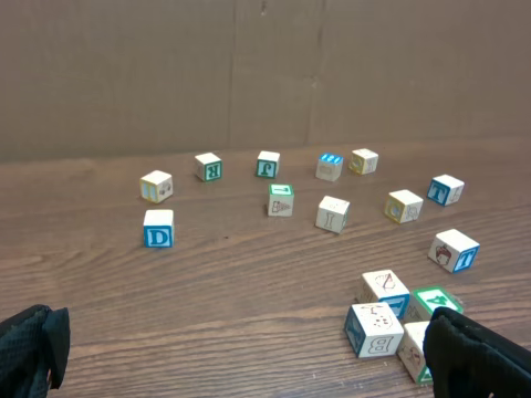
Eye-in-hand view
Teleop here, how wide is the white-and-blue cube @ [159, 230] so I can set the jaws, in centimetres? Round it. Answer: 3
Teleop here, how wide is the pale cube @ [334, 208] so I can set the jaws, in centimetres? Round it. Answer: 3
